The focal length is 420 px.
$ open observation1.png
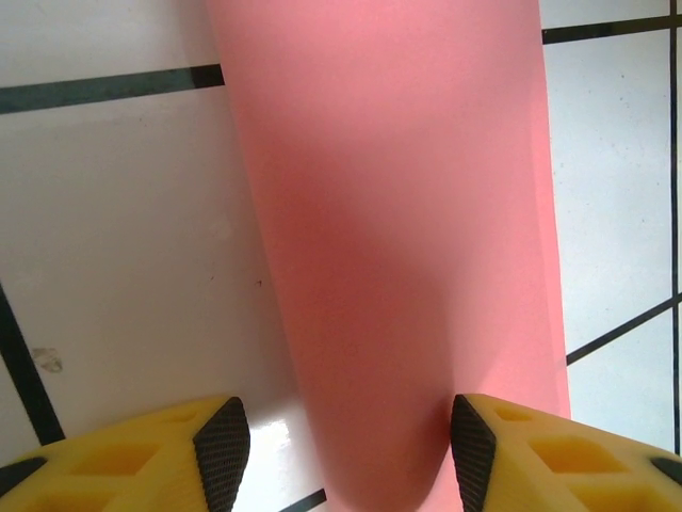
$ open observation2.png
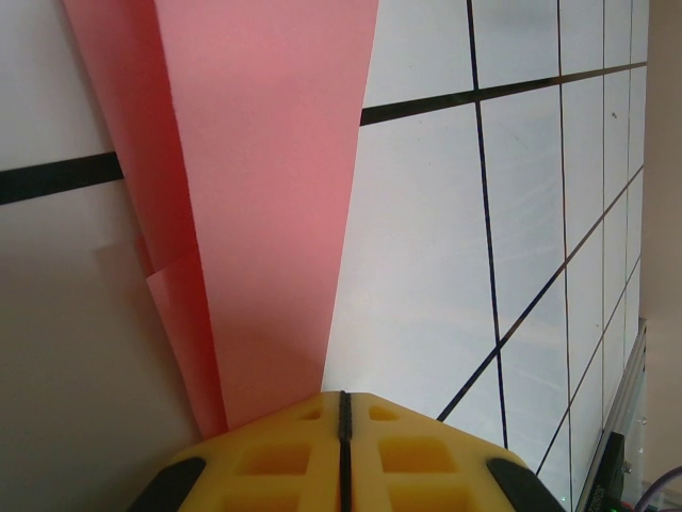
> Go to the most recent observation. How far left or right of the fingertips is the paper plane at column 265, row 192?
left by 1.5 cm
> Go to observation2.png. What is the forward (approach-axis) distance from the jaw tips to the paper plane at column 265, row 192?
0.7 cm
